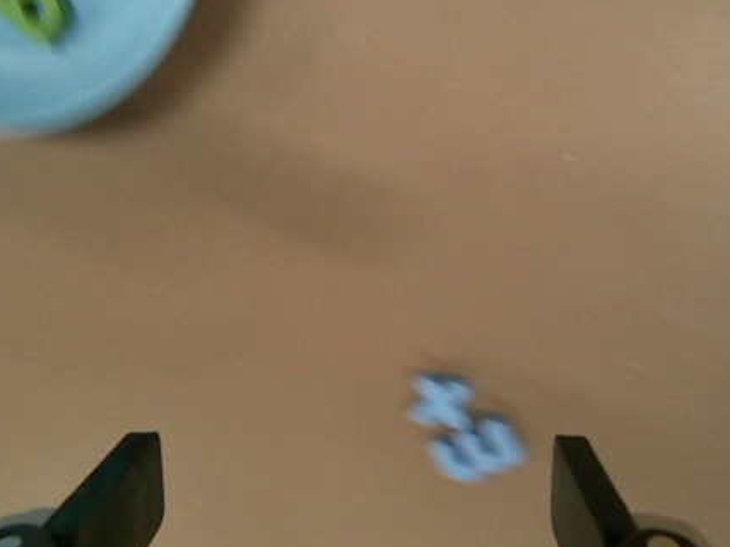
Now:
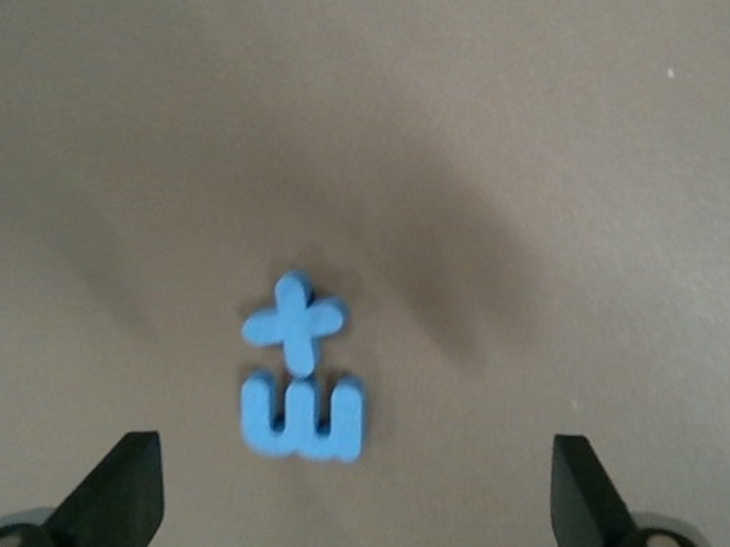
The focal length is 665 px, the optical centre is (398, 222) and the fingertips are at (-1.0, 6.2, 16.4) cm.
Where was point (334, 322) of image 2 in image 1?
[467, 393]
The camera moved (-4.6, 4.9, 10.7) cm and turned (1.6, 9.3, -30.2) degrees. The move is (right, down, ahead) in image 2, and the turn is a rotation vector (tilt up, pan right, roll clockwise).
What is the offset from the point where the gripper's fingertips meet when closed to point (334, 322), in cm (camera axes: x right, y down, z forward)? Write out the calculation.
In image 1: (467, 393)
Lens distortion: small
Without the rotation = (467, 393) rotated by (-1.6, -9.3, 30.2) degrees = (262, 397)
Disparity in y = 397 - 322 = 75 px
Pixels from centre = 397 - 222 = 175 px
Depth = (focal length * move down - pixels from centre * move ahead) / disparity = (665 * 4.9 - 175 * 10.7) / 75 = (3258.5 - 1872.5) / 75 = 1386 / 75 = 18.5 cm
Right of the camera = (x - centre x) * depth / focal length = (334 - 398) * 18.5 / 665 = -1.8 cm
Down from the camera = (y - centre y) * depth / focal length = (322 - 222) * 18.5 / 665 = 2.8 cm
From the fingertips = (right, down, depth) - fingertips = (-1.8, 2.8, 18.5) - (-1.0, 6.2, 16.4) = (-0.8, -3.4, 2.1) cm
Between the fingers? no
